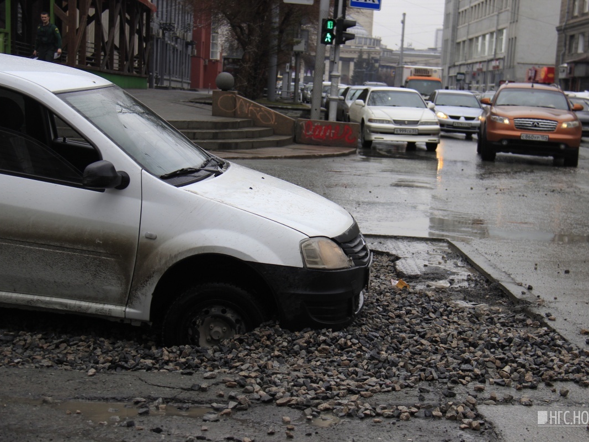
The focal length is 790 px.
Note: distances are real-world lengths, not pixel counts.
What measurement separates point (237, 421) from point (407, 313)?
7.17 ft

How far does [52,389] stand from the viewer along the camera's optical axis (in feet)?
12.9

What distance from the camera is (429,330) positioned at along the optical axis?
511cm

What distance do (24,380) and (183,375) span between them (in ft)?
2.62

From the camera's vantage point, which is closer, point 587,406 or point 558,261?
point 587,406

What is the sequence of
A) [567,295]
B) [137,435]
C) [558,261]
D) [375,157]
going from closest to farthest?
[137,435], [567,295], [558,261], [375,157]

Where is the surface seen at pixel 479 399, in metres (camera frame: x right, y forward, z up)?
(0.95, 4.04, -0.92)

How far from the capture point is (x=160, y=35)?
44.5m

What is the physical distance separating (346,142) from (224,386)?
16416mm

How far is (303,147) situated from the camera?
19327 millimetres

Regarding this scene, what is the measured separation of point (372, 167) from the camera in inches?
651

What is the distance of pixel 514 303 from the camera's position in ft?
20.0

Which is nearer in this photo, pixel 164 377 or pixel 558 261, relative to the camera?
pixel 164 377

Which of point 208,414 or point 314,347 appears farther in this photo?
point 314,347

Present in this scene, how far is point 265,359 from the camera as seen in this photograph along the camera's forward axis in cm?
435

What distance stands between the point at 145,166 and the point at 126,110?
78 centimetres

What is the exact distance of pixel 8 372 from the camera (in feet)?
13.6

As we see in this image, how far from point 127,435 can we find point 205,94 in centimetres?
3155

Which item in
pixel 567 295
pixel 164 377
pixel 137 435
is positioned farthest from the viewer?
pixel 567 295

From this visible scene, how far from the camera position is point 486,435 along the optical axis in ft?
11.9

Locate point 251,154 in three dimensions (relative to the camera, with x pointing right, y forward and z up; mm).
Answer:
(-900, 16561, 1391)

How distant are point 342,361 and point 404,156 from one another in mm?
15789

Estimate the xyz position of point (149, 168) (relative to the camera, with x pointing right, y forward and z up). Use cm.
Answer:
(-85, 464, 31)
